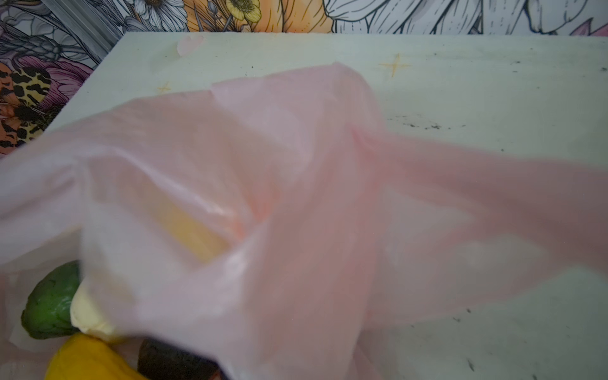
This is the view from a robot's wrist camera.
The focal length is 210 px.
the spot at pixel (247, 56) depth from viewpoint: 12.3 in.
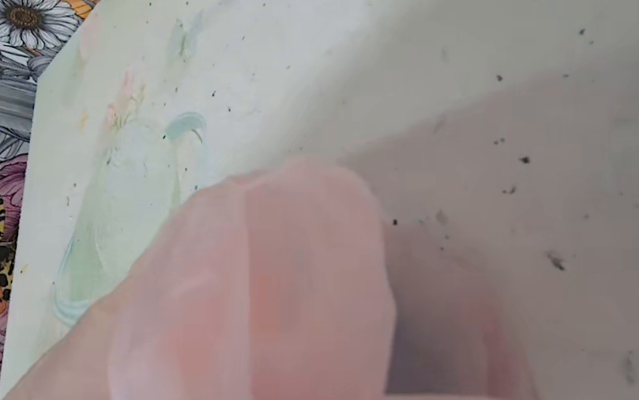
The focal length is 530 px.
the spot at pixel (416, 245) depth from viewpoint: 8.2 in.
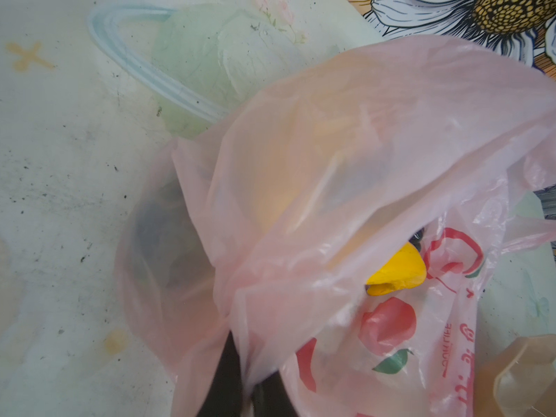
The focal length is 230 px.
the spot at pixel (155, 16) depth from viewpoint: 7.1 in.
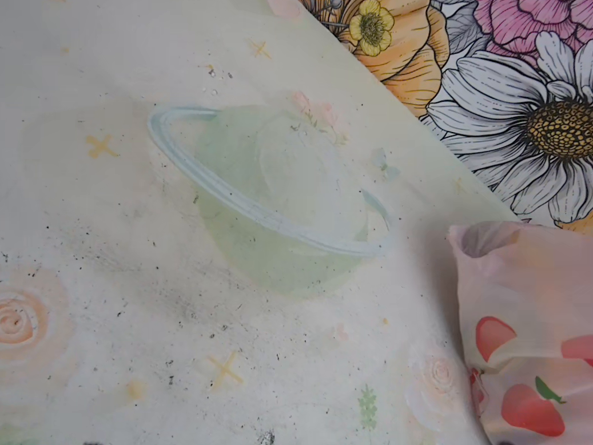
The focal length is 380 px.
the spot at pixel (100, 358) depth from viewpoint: 9.8 in.
